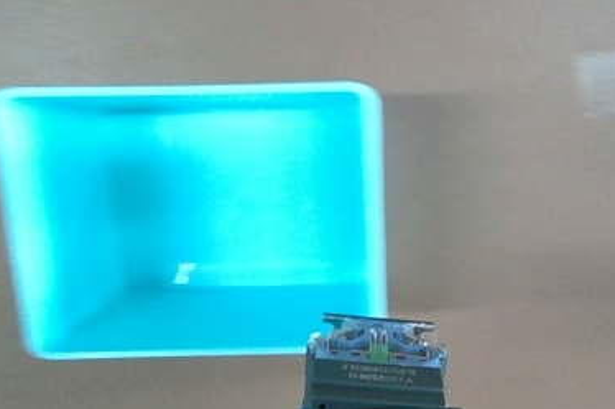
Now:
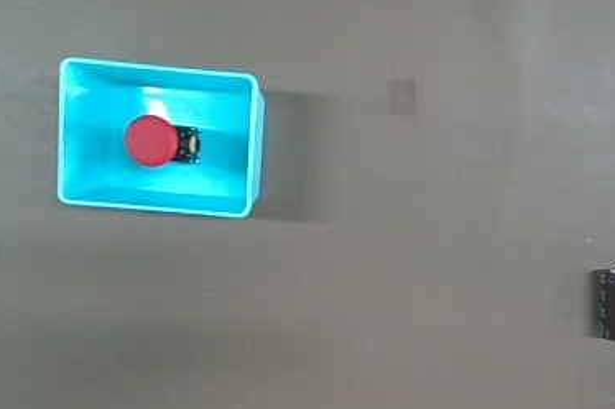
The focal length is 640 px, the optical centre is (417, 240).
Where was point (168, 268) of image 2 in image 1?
[240, 404]
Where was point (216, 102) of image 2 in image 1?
[286, 126]
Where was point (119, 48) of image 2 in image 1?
[107, 50]
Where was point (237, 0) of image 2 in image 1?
out of view
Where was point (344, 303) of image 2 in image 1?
out of view
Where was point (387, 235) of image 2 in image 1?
[591, 316]
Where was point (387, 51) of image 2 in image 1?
[577, 2]
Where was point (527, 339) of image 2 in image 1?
out of view
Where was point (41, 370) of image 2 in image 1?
out of view
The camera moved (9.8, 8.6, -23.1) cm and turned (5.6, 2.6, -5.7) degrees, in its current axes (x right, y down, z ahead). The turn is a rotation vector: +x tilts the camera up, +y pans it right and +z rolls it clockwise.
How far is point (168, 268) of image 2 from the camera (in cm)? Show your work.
Match in image 1: (240, 404)
Lens distortion: small
Without the rotation = (240, 404) rotated by (-5.6, -2.6, 5.7) degrees = (183, 454)
Shift in y = 454 − 268 = 186 px
Pixels from centre = 454 − 240 = 214 px
Depth = (focal length × move down − pixels from centre × move ahead) / shift = (640 × 8.6 − 214 × (-23.1)) / 186 = (5504 − (-4943.4)) / 186 = 10447.4 / 186 = 56.2 cm
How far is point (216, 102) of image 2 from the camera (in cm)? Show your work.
Match in image 1: (286, 126)
Lens distortion: small
Without the rotation = (286, 126) rotated by (-5.6, -2.6, 5.7) degrees = (266, 175)
Shift in y = 175 − 102 = 73 px
Pixels from centre = 175 − 240 = -65 px
Depth = (focal length × move down − pixels from centre × move ahead) / shift = (640 × 8.6 − (-65) × (-23.1)) / 73 = (5504 − 1501.5) / 73 = 4002.5 / 73 = 54.8 cm
